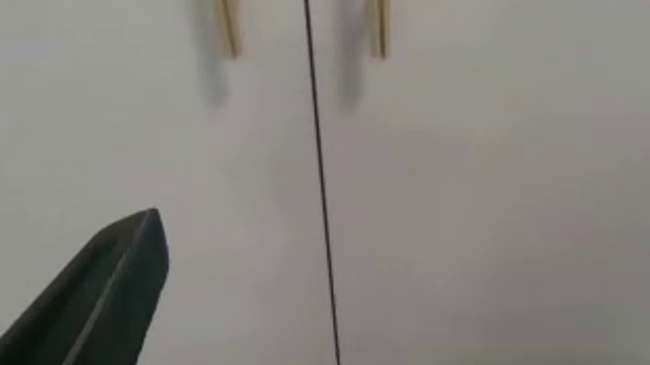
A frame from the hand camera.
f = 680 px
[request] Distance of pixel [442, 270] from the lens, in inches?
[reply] I'd estimate 20.6 in.
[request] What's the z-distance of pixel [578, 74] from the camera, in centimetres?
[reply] Roughly 41.2 cm from the viewpoint.
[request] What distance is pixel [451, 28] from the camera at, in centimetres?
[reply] Roughly 39.9 cm from the viewpoint.
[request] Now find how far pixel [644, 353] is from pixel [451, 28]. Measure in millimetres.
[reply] They're about 368 mm apart.
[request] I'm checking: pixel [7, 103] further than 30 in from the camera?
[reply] nope
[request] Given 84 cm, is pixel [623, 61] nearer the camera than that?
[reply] yep
